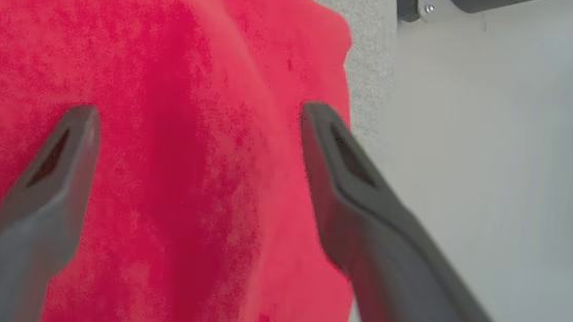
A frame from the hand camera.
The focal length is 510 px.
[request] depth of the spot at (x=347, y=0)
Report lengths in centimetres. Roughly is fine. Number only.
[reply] 27
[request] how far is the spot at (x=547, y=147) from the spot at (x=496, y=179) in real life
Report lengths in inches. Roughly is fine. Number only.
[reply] 12
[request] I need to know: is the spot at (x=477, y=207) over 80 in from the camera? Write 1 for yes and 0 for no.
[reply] 0
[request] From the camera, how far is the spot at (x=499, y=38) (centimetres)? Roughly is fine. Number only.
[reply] 129
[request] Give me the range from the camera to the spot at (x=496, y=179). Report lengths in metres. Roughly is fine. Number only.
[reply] 1.21
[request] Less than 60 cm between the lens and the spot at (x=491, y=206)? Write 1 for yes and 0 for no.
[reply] 0
